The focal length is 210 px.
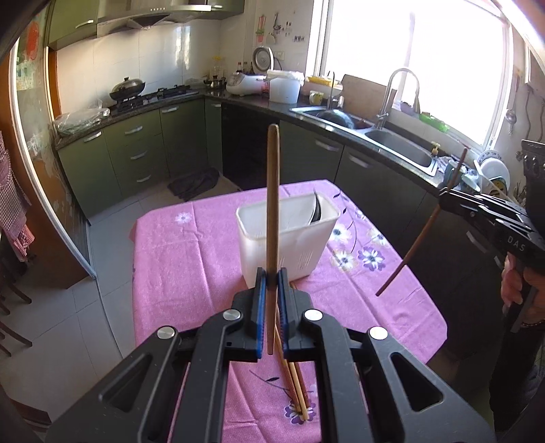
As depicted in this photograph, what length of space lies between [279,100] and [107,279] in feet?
5.35

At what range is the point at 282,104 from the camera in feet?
3.80

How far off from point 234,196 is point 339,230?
11.47 inches

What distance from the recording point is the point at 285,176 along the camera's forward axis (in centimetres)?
121.8

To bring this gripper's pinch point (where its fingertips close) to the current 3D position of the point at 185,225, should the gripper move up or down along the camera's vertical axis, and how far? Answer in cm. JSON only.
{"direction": "up", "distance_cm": 2.9}

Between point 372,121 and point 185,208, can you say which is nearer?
point 185,208

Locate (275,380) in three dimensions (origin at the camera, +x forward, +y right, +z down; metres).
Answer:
(0.253, 0.007, 0.238)

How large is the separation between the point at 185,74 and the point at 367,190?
2045 millimetres

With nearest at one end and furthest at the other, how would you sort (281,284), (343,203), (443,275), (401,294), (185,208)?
(281,284) → (401,294) → (185,208) → (343,203) → (443,275)

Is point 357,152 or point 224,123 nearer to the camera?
point 357,152

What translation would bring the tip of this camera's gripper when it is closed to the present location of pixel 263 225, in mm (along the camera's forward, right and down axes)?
(189, -11, -32)

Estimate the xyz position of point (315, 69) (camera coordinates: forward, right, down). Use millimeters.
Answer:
(1323, 360, -1231)

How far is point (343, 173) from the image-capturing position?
2.946 feet

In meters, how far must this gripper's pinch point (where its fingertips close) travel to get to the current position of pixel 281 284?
0.03

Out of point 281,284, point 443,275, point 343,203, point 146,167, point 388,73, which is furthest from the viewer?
point 146,167

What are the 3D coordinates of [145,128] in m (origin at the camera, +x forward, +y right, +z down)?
(1.283, -0.964, -0.725)

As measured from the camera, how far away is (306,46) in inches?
45.90

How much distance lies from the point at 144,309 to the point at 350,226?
19.73 inches

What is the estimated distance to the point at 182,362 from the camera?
0.204ft

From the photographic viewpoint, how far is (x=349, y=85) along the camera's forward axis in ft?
3.67

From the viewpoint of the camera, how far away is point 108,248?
3.960 ft

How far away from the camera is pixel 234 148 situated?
4.900ft

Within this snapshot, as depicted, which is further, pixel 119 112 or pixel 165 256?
pixel 119 112

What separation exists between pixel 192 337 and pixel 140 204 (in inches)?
73.70

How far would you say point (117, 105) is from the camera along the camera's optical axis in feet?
3.89

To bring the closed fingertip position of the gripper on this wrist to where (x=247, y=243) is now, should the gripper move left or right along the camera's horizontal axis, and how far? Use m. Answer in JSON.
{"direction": "left", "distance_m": 0.030}

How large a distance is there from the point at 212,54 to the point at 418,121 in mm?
2059
